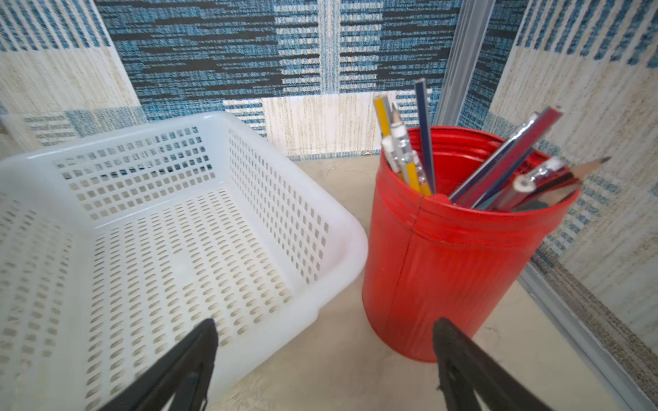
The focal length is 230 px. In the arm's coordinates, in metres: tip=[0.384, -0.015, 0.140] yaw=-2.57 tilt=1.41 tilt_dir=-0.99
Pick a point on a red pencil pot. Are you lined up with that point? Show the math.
Red pencil pot: at (444, 266)
Going straight down, the gripper lands: below the picture
Error right in the picture ≈ 0.068 m
Error up in the picture ≈ 0.043 m
Picture right, in the arm's axes = (cos(yaw), sin(yaw)) = (cos(-2.57), sin(-2.57)) = (-0.841, -0.541)
Picture up, in the arm's axes = (-sin(yaw), cos(yaw)) = (0.541, -0.841)
Move = error right * picture right + error up * picture up = 0.068 * (-0.841, -0.541) + 0.043 * (0.541, -0.841) = (-0.034, -0.073) m
Target = tip + move = (0.384, -0.015) + (-0.034, -0.073) = (0.350, -0.088) m
Distance to move = sqrt((-0.034)^2 + (-0.073)^2) = 0.081 m
Lined up (within 0.02 m)? 0.081 >= 0.02, so no
